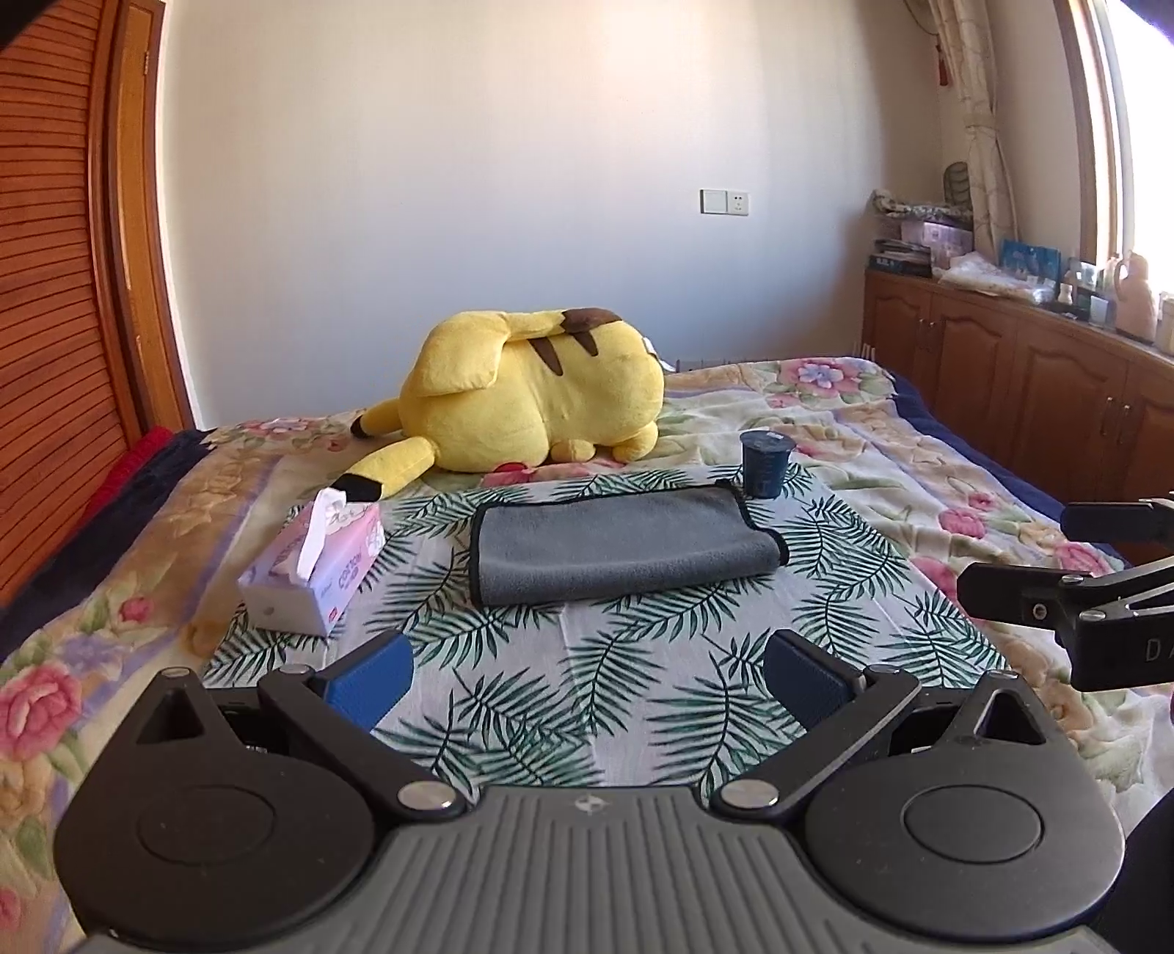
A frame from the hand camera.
Query: Which horizontal direction does the yellow plush toy @ x=499, y=389 take toward the pink tissue box @ x=307, y=607 in this image, right or left?
Result: left
Query: In the image, to move the grey towel @ x=596, y=548 to the yellow plush toy @ x=499, y=389, is the direction down or up?
Result: up
Query: Is the dark blue cup @ x=764, y=448 located up or down from the pink tissue box @ x=307, y=607, as seen in the picture?
Result: up
Query: On the image's horizontal axis, does the grey towel @ x=596, y=548 fall left or right of the pink tissue box @ x=307, y=607?
Result: right
